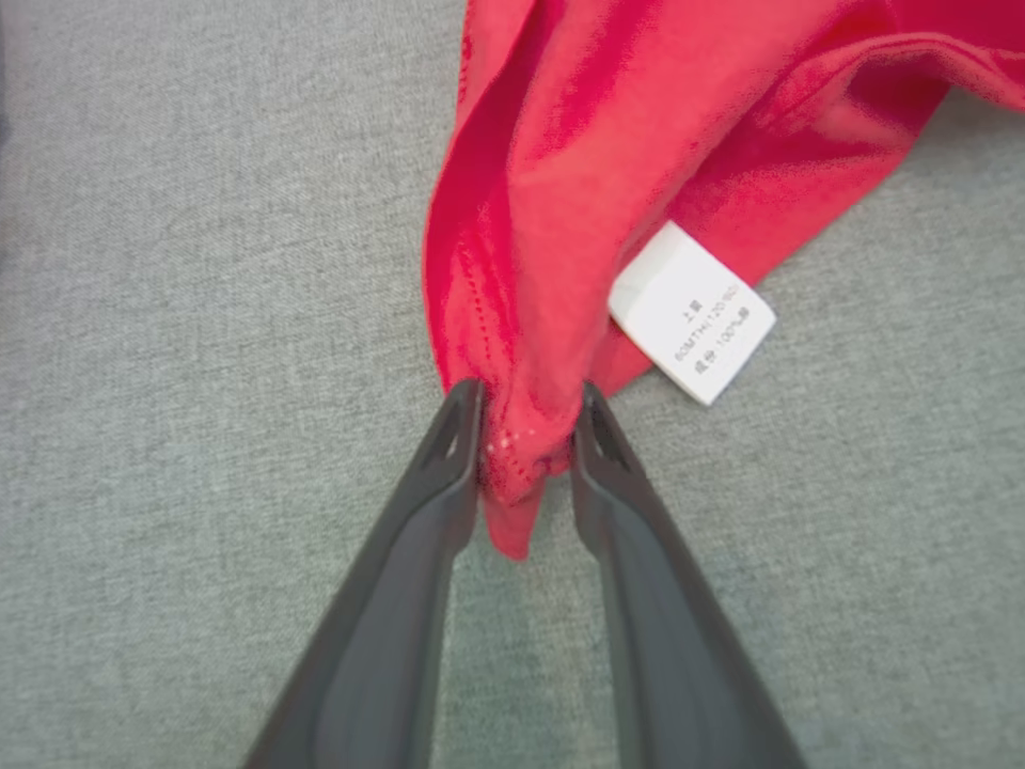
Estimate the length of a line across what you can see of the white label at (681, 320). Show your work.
True size: about 2.6 cm
Opposite edges: (649, 358), (726, 268)
Size in pixels = sqrt((726 - 649)^2 + (358 - 268)^2) = 118 px
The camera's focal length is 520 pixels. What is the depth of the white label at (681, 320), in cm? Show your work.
Depth = focal length * true size / size in pixels = 520 * 2.6 / 118 = 11.5 cm
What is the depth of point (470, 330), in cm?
11.1
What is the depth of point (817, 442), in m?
0.107
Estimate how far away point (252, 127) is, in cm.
14.6
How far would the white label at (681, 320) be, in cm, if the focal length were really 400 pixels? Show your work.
Depth = focal length * true size / size in pixels = 400 * 2.6 / 118 = 8.8 cm
